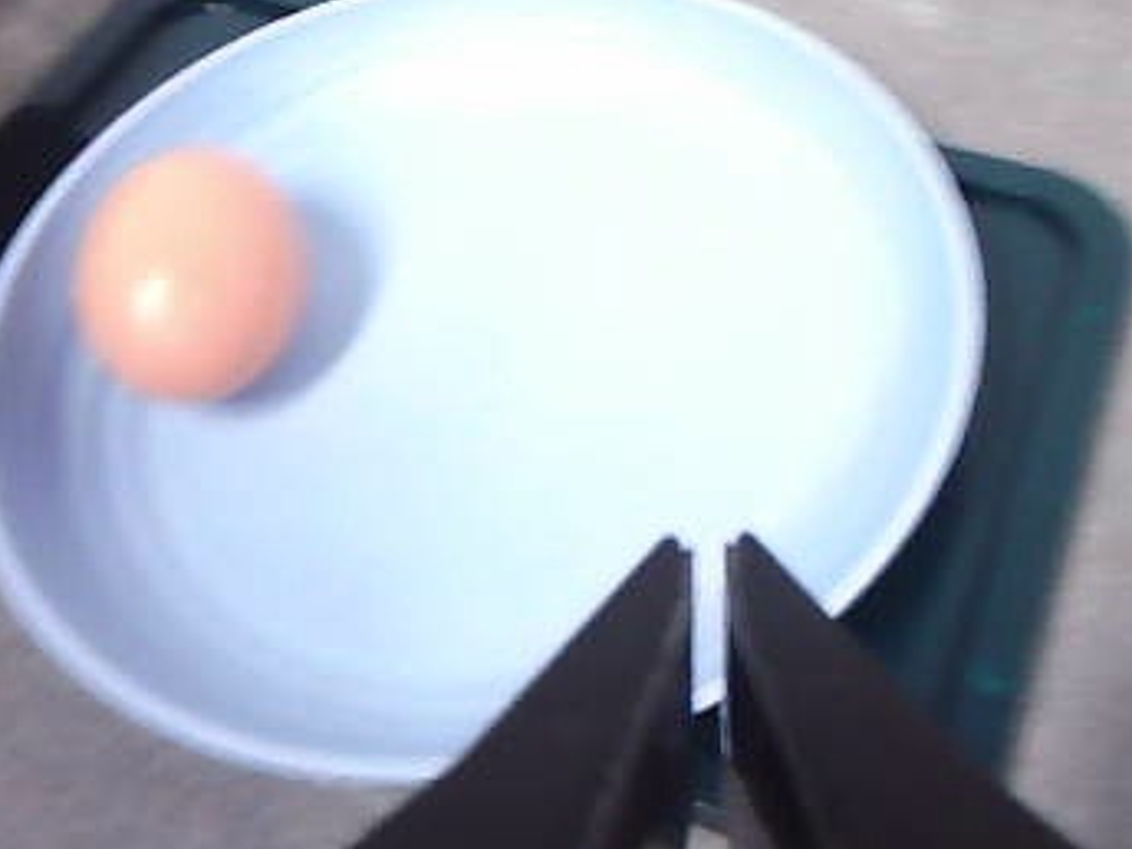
Could you tell me the width of the egg? Tell me briefly.
roughly 0.044 meters

Tell me the distance between the egg at (195, 258) and the plate at (649, 274). Tell me briefly.
roughly 0.095 meters

From this vantage point, how far off is the plate? Answer in a sentence.
I'd say 0.328 meters.

